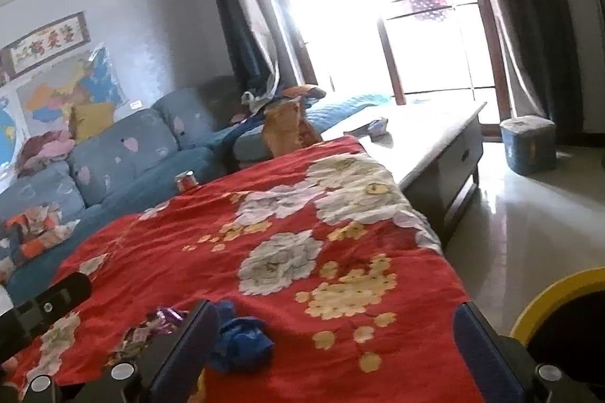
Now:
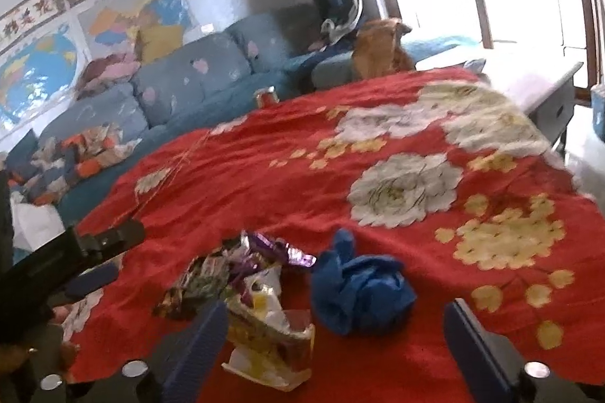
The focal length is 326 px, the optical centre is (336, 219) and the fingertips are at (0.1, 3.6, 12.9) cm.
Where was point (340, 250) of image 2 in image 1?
[222, 315]
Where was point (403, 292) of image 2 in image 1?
[259, 341]
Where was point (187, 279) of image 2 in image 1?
[123, 345]
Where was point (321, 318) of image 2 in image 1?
[209, 363]
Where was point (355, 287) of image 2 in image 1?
[227, 340]
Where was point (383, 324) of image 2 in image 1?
[250, 364]
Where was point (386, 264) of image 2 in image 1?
[249, 322]
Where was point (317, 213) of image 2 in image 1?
[215, 288]
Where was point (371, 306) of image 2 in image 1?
[240, 352]
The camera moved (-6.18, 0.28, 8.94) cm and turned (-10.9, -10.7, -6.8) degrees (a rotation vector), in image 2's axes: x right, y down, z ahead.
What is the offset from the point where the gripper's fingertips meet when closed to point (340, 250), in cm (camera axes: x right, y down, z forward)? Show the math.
In image 1: (222, 315)
Lens distortion: too large to triangulate
Depth ≈ 22.5 cm
Right of the camera = (x - centre x) · depth / focal length = (340 - 336) · 22.5 / 326 = 0.3 cm
Down from the camera = (y - centre y) · depth / focal length = (250 - 219) · 22.5 / 326 = 2.1 cm
Offset = (right, down, depth) - fingertips = (0.3, 2.1, 22.5) - (0.1, 3.6, 12.9) = (0.2, -1.5, 9.6) cm
Between the fingers? no
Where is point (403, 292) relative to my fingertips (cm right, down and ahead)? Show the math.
In image 1: (259, 341)
Lens distortion: too large to triangulate
Depth ≈ 18.2 cm
Right of the camera ≈ 3.9 cm
Down from the camera ≈ 4.3 cm
Offset = (right, down, depth) - fingertips = (3.9, 4.3, 18.2) - (0.1, 3.6, 12.9) = (3.8, 0.7, 5.3) cm
Between the fingers? no
